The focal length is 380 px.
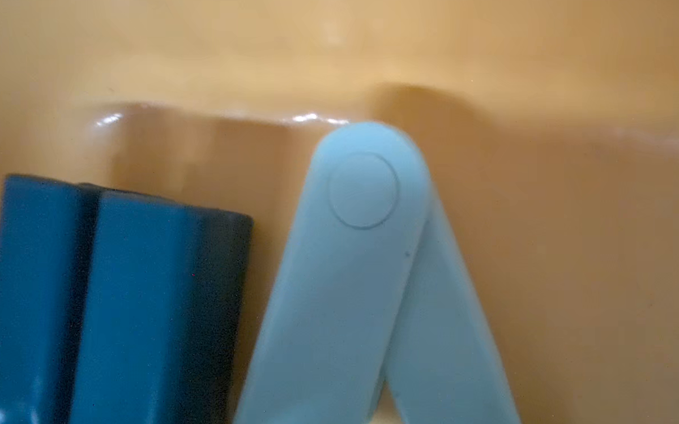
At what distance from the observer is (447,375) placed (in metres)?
0.077

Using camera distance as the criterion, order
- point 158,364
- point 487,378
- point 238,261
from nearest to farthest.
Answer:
1. point 487,378
2. point 158,364
3. point 238,261

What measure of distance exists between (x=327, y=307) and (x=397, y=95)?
58 mm

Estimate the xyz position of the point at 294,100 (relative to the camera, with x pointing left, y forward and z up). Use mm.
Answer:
(12, 114, 29)

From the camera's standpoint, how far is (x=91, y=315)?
0.100 meters

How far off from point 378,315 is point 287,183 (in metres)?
0.051

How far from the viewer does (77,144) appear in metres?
0.137

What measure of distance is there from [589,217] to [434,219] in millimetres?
46

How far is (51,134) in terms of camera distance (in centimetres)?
14.0

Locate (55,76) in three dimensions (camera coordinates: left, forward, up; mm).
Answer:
(87, 139, 39)

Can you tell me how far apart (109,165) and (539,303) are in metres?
0.133

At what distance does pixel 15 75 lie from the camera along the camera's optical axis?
0.143 meters

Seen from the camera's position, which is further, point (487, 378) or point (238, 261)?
point (238, 261)

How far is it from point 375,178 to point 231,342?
6.8 cm

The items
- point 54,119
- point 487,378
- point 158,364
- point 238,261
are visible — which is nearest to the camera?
point 487,378

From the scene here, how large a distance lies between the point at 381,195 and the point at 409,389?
0.040 m

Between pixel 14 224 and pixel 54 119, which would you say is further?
pixel 54 119

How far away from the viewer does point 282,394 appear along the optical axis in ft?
0.276

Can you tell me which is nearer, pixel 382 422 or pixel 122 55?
pixel 382 422

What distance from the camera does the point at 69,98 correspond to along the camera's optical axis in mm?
138

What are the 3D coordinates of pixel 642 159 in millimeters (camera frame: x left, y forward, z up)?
(-78, 89, 13)

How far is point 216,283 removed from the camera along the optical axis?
106 mm

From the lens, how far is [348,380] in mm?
81
